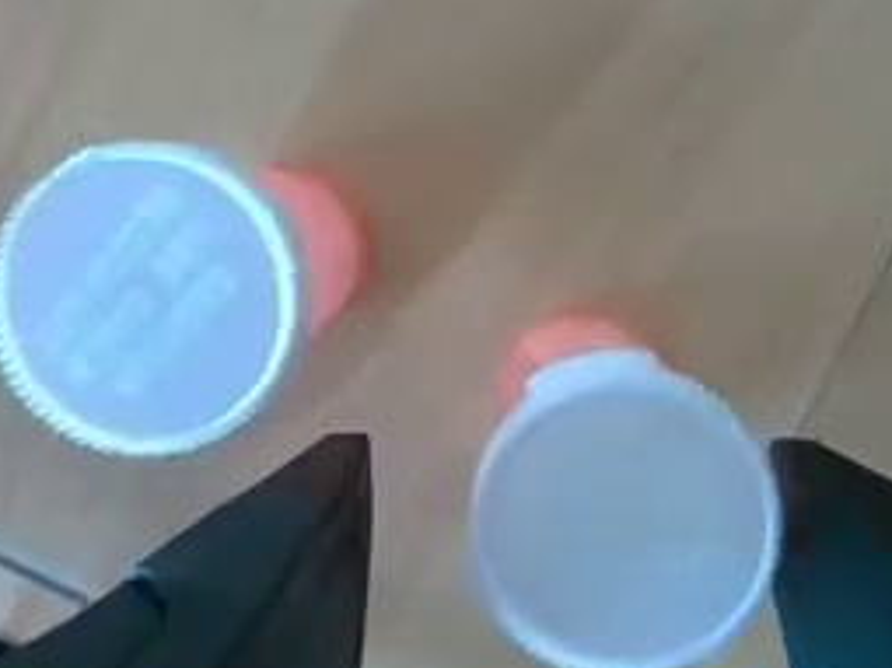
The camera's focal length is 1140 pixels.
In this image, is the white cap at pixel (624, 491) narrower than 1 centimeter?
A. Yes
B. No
B

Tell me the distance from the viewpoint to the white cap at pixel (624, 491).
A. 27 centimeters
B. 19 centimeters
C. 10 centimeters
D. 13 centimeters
C

